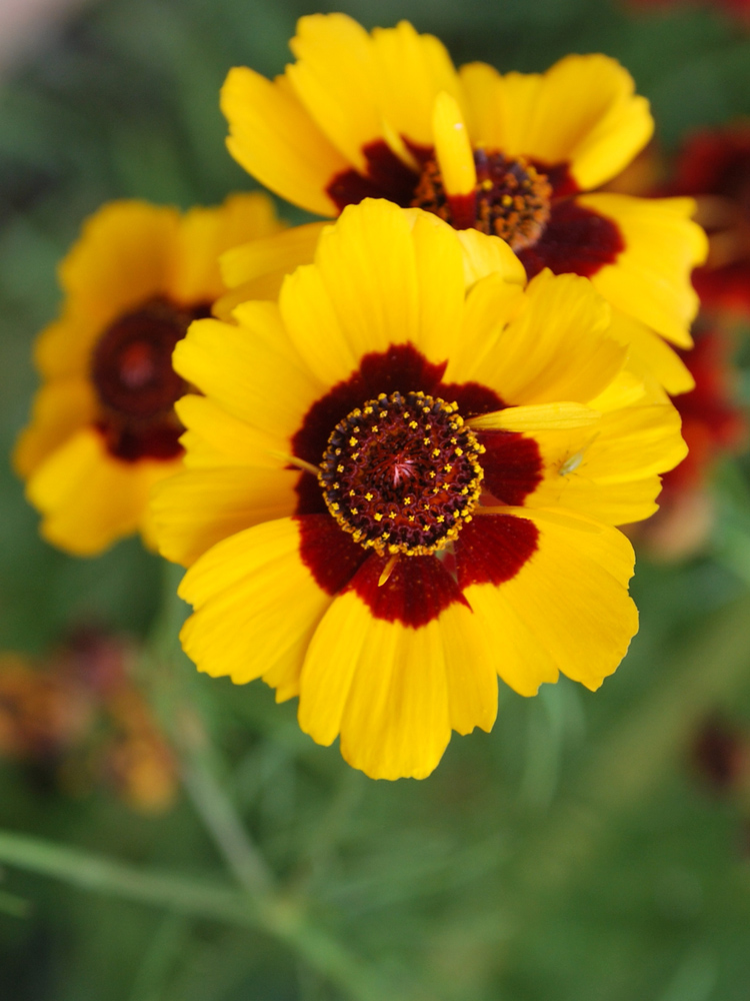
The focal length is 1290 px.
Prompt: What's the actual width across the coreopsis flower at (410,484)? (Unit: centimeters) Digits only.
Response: 3.5

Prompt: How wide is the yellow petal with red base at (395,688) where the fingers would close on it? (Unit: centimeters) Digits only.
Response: 1.3

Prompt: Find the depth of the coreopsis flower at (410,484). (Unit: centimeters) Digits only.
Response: 8.7

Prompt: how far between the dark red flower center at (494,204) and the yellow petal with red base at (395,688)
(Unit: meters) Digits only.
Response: 0.033

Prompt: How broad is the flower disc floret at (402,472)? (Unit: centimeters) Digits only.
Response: 1.1

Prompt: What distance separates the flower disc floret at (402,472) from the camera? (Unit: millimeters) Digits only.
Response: 87

